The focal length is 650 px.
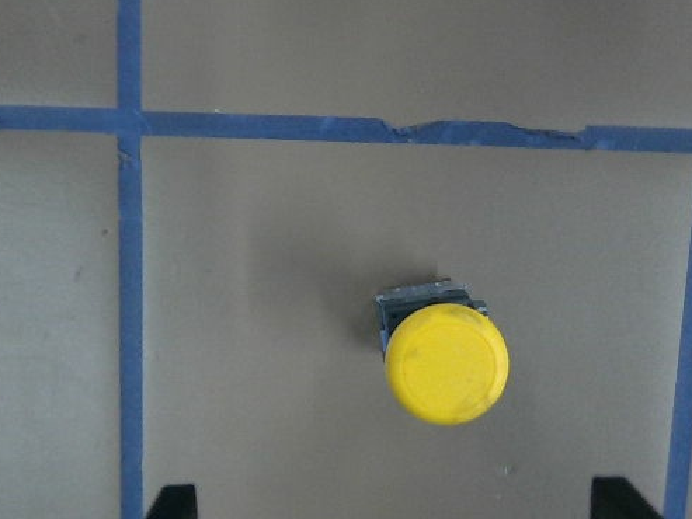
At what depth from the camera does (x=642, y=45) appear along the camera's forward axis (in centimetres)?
26.0

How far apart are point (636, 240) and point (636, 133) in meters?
0.043

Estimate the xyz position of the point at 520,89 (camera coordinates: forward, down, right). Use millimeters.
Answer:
(263, -68, 70)

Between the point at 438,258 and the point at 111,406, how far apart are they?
15.4cm

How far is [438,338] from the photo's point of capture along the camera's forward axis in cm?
20.0

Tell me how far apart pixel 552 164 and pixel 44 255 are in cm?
21.4

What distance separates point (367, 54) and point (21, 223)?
0.523 feet

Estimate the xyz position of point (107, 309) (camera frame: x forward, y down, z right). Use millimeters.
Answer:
(277, 21, -101)

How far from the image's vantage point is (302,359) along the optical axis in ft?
0.914

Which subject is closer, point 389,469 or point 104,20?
point 104,20

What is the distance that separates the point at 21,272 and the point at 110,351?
0.163 ft

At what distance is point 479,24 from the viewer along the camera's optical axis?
0.260 meters

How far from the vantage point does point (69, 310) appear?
27.7 centimetres

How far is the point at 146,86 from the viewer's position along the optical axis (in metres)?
0.265

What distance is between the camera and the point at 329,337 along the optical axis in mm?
277

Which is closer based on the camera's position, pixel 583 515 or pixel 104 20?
pixel 104 20

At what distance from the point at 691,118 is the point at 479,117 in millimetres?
85

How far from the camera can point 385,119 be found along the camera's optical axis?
0.265 meters

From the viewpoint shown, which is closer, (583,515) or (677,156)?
(677,156)

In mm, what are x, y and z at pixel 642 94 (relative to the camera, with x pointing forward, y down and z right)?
(263, -66, 119)

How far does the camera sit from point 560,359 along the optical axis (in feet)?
0.909
